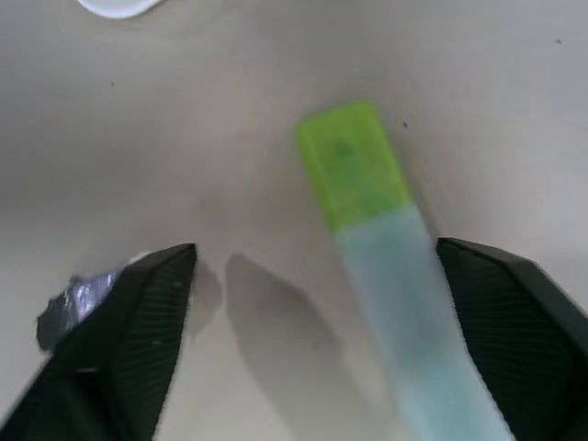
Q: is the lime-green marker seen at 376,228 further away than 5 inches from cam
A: Nope
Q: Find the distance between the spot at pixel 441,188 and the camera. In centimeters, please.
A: Around 11 centimeters.
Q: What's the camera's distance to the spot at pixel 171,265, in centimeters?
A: Somewhere near 8 centimeters.
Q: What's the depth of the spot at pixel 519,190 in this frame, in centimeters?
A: Around 11 centimeters.
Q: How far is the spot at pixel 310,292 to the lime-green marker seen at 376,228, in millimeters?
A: Looks like 27 millimeters.
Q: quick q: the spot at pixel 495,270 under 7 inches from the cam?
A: Yep
